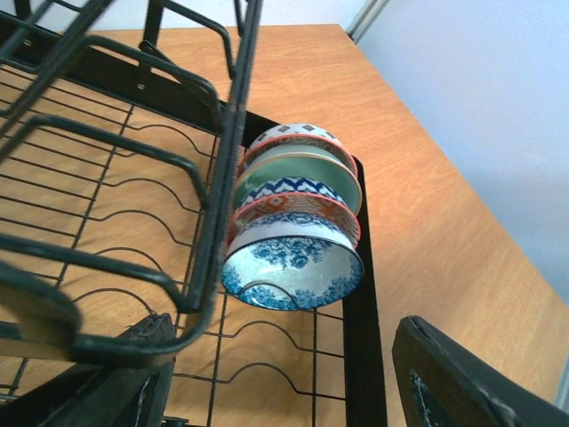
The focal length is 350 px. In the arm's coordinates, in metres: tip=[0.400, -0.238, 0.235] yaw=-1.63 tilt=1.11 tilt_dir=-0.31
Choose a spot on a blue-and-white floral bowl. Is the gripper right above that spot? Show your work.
Blue-and-white floral bowl: pixel (291, 261)
Where the gripper would land: (152, 403)
Gap right in the image ~ 0.101 m
Gap up in the image ~ 0.125 m
Image right, in the arm's axes = (cos(yaw), sin(yaw)) = (cos(-1.63), sin(-1.63)) = (-0.059, -0.998)
Image up, in the arm's axes = (-sin(yaw), cos(yaw)) = (0.998, -0.059)
Move = gap right * image right + gap up * image up = 0.101 * (-0.059, -0.998) + 0.125 * (0.998, -0.059) = (0.119, -0.108) m
Target = tip + move = (0.400, -0.238) + (0.119, -0.108) = (0.519, -0.346) m
Length of the move = sqrt(0.119**2 + (-0.108)**2) = 0.161 m
Lined up (within 0.02 m)? 0.161 >= 0.02, so no
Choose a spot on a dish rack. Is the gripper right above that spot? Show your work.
Dish rack: pixel (82, 92)
Where the gripper would land: (152, 403)
Gap right in the image ~ -0.128 m
Gap up in the image ~ 0.261 m
Image right, in the arm's axes = (cos(yaw), sin(yaw)) = (cos(-1.63), sin(-1.63)) = (-0.059, -0.998)
Image up, in the arm's axes = (-sin(yaw), cos(yaw)) = (0.998, -0.059)
Move = gap right * image right + gap up * image up = -0.128 * (-0.059, -0.998) + 0.261 * (0.998, -0.059) = (0.268, 0.112) m
Target = tip + move = (0.400, -0.238) + (0.268, 0.112) = (0.668, -0.126) m
Length of the move = sqrt(0.268**2 + 0.112**2) = 0.290 m
Lined up (within 0.02 m)? 0.290 >= 0.02, so no
